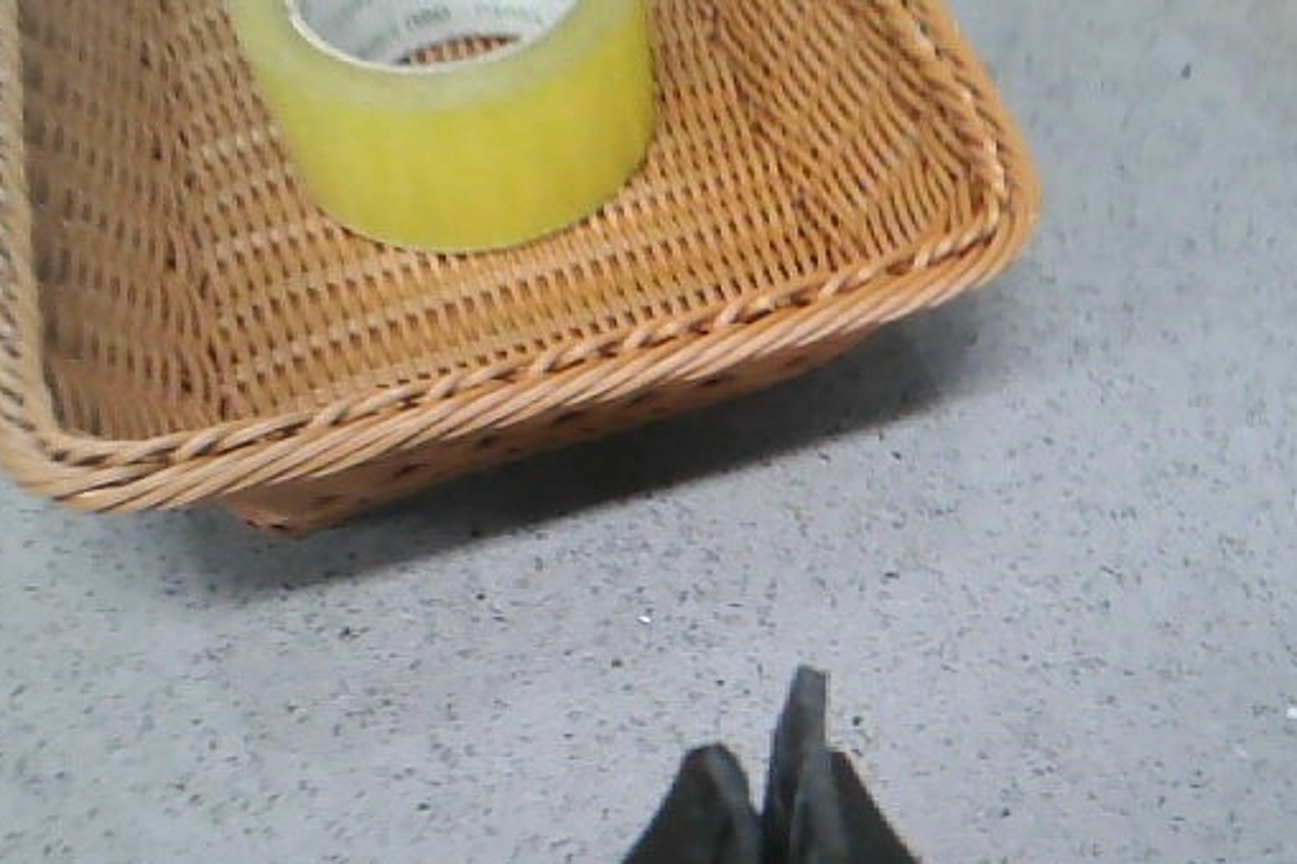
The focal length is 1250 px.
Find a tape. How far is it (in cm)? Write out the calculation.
Position in the image: (485, 151)
Endpoints: (279, 126), (651, 126)
Size in pixels = 651 - 279 = 372 px
True size: about 10.3 cm
Distance = focal length * true size / size in pixels = 1250 * 10.3 / 372 = 34.6 cm
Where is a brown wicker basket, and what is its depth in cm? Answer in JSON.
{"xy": [192, 342], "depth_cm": 34.1}
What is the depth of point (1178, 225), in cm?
38.4
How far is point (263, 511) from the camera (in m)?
0.303
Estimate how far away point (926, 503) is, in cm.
33.2
